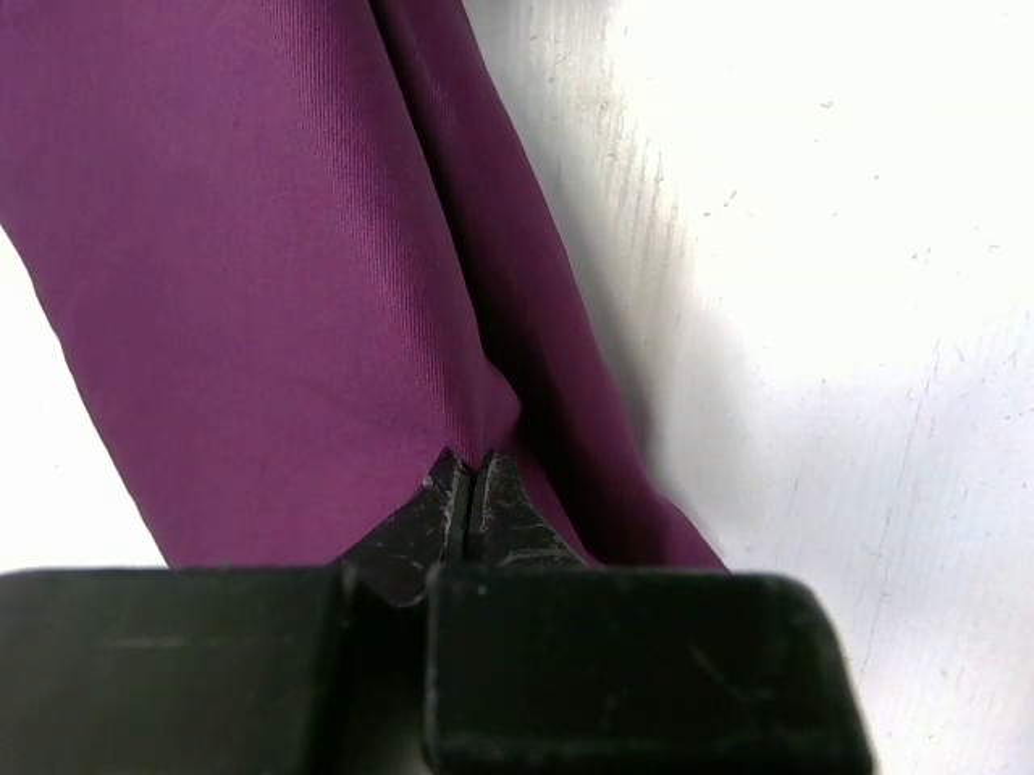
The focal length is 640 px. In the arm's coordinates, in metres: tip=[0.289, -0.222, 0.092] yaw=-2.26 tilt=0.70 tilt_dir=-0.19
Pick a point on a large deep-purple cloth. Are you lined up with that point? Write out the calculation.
Large deep-purple cloth: pixel (275, 217)
Spot straight below the gripper: (542, 412)
Offset right in the picture ≈ -0.065 m
Offset up in the picture ≈ 0.057 m
Picture right, in the arm's axes = (cos(yaw), sin(yaw)) = (cos(-2.26), sin(-2.26)) = (-0.636, -0.772)
Picture up, in the arm's axes = (-sin(yaw), cos(yaw)) = (0.772, -0.636)
Move = offset right · picture right + offset up · picture up = -0.065 · (-0.636, -0.772) + 0.057 · (0.772, -0.636) = (0.085, 0.014) m
Goal = tip + move = (0.289, -0.222) + (0.085, 0.014) = (0.374, -0.208) m
Distance to move = √(0.085² + 0.014²) = 0.086 m
Lined up (within 0.02 m)? 0.086 ≥ 0.02, so no
